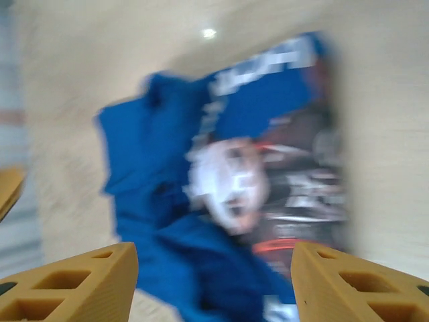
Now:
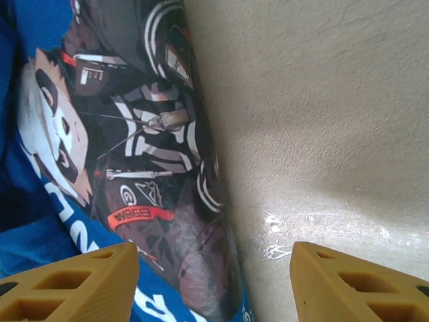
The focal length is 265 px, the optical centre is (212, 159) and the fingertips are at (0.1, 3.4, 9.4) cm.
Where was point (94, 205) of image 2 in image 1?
[247, 235]
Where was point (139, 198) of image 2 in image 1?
[289, 233]
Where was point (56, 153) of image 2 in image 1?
[223, 198]
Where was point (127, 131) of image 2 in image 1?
[289, 192]
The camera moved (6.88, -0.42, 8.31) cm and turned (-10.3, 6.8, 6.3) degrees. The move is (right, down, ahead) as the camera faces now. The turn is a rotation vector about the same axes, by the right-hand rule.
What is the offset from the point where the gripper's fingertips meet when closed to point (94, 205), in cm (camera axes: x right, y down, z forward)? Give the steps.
Same point in image 1: (247, 235)
Lens distortion: small
Corrected for the turn = (247, 235) rotated by (10.3, -6.8, -6.3) degrees = (220, 183)
Shift in x = 220 - 94 = 126 px
Pixels from centre = 220 - 212 = 8 px
Depth = (focal length × move right - pixels from centre × move ahead) / shift = (265 × 6.88 - 8 × 8.31) / 126 = (1823.2 - 66.48) / 126 = 1756.72 / 126 = 13.9 cm
Right of the camera = (x - centre x) × depth / focal length = (94 - 212) × 13.9 / 265 = -6.2 cm
Down from the camera = (y - centre y) × depth / focal length = (205 - 159) × 13.9 / 265 = 2.4 cm
Offset = (right, down, depth) - fingertips = (-6.2, 2.4, 13.9) - (0.1, 3.4, 9.4) = (-6.3, -1.0, 4.5) cm
Would closing now pinch that exact spot? no
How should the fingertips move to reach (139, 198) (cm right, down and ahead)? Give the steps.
Same point in image 1: (289, 233)
Lens distortion: small
Corrected for the turn = (289, 233) rotated by (10.3, -6.8, -6.3) degrees = (259, 176)
Shift in x = 259 - 139 = 120 px
Pixels from centre = 259 - 212 = 47 px
Depth = (focal length × move right - pixels from centre × move ahead) / shift = (265 × 6.88 - 47 × 8.31) / 120 = (1823.2 - 390.57) / 120 = 1432.63 / 120 = 11.9 cm
Right of the camera = (x - centre x) × depth / focal length = (139 - 212) × 11.9 / 265 = -3.3 cm
Down from the camera = (y - centre y) × depth / focal length = (198 - 159) × 11.9 / 265 = 1.8 cm
Offset = (right, down, depth) - fingertips = (-3.3, 1.8, 11.9) - (0.1, 3.4, 9.4) = (-3.4, -1.6, 2.5) cm
Would closing now pinch that exact spot? no
